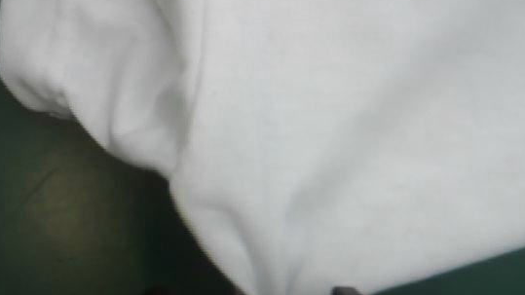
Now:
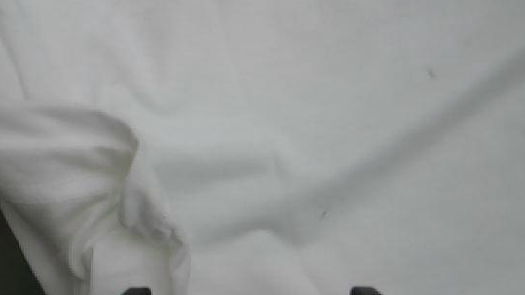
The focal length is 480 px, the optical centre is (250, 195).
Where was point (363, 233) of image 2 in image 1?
out of view
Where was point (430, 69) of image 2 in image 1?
out of view
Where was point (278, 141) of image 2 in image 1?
out of view
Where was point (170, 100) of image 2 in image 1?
out of view
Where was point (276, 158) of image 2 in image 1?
out of view
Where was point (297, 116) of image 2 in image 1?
out of view
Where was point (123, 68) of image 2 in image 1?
out of view
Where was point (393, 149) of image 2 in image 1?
out of view
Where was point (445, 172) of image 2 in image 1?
out of view
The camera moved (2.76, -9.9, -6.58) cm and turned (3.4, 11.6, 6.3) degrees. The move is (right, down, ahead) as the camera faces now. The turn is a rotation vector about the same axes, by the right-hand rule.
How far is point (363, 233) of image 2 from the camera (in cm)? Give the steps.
In image 1: out of view, so can't triangulate
Depth ≈ 22.0 cm
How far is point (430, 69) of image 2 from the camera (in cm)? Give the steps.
In image 1: out of view, so can't triangulate
Depth ≈ 21.8 cm
